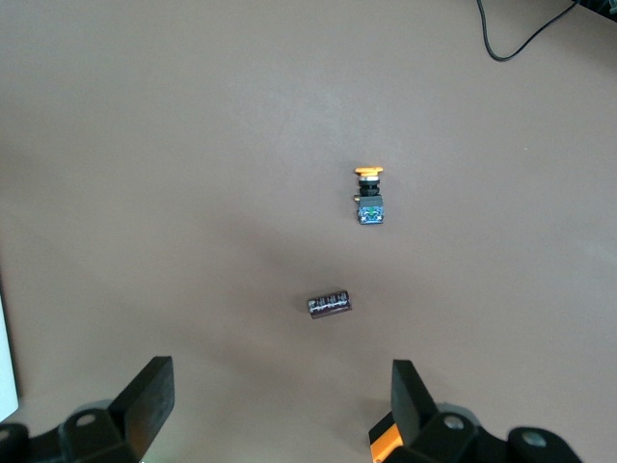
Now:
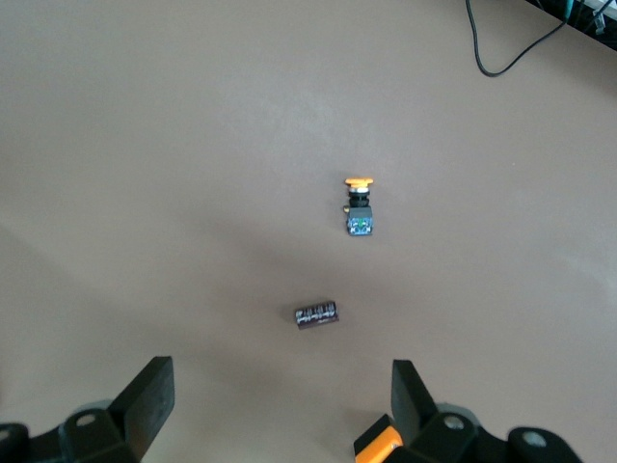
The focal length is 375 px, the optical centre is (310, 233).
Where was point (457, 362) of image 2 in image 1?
[472, 350]
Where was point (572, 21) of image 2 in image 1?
[584, 2]
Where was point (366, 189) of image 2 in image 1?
[376, 178]
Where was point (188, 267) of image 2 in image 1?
[202, 259]
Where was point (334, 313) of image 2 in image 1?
[346, 302]
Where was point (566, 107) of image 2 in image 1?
[579, 89]
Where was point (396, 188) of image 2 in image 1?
[406, 176]
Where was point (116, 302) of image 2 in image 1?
[133, 294]
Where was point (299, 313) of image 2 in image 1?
[312, 303]
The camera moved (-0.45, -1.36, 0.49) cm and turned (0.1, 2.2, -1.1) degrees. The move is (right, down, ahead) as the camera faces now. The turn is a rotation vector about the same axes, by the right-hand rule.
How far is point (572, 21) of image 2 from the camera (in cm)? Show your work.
In image 1: (584, 2)
Lens distortion: small
With the camera's turn undone = (584, 2) rotated by (-0.1, -2.2, 1.1) degrees = (566, 14)
Disparity in y = 14 - 21 = -7 px, too small to triangulate
Estimated depth ≈ 50.8 cm
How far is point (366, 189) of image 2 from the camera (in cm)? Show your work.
In image 1: (376, 178)
Lens distortion: small
With the camera's turn undone = (376, 178) rotated by (-0.1, -2.2, 1.1) degrees = (362, 180)
Disparity in y = 180 - 189 = -9 px, too small to triangulate
Estimated depth ≈ 51.5 cm
